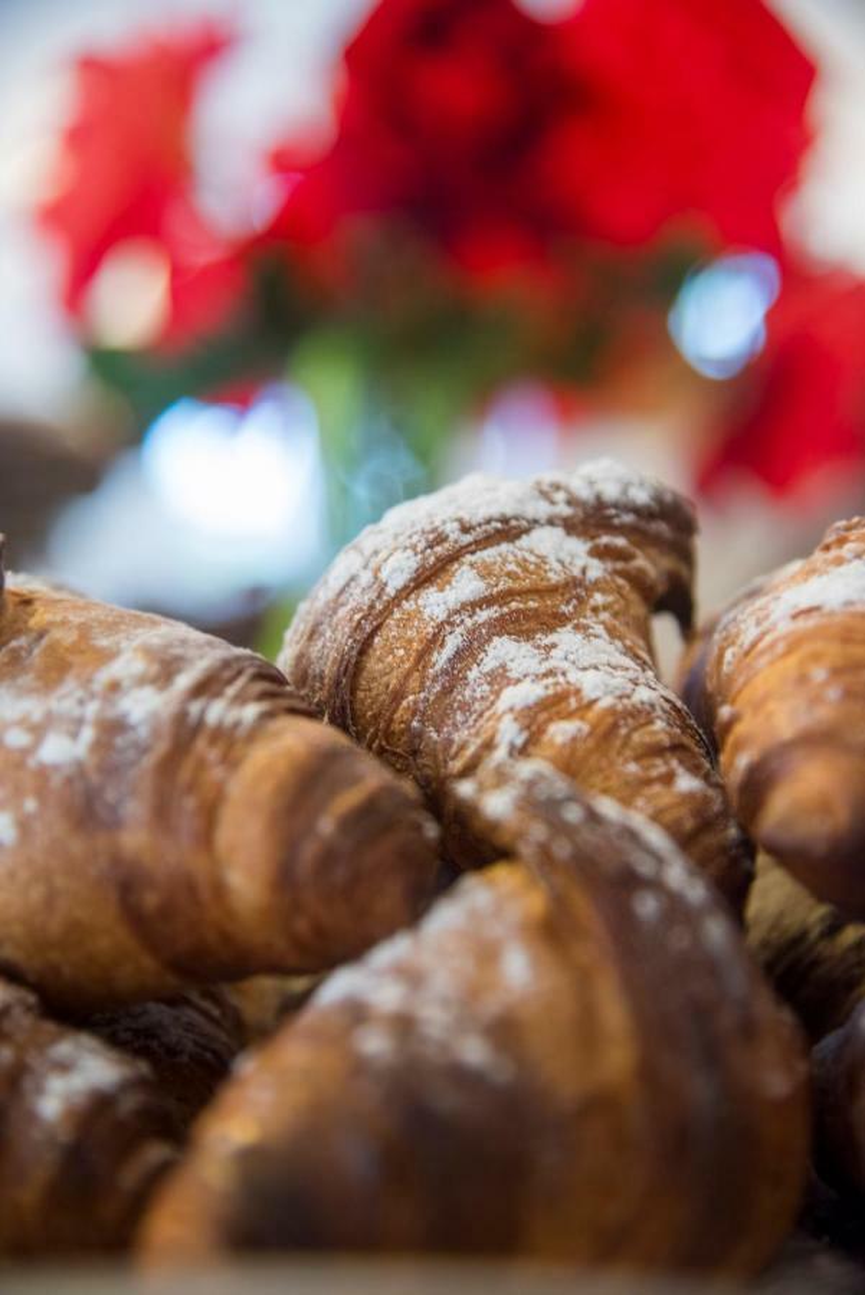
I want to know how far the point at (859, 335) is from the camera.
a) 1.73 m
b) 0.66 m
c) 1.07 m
b)
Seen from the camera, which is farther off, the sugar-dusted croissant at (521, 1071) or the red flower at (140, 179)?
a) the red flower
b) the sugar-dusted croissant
a)
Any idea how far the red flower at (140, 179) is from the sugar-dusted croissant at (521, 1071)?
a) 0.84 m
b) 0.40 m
b)
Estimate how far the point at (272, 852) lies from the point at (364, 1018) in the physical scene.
0.03 m
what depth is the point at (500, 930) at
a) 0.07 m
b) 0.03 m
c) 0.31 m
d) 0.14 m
c)
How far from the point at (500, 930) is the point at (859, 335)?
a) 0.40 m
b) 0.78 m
a)
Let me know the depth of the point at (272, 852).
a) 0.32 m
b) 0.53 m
a)
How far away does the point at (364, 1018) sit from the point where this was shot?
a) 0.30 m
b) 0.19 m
a)
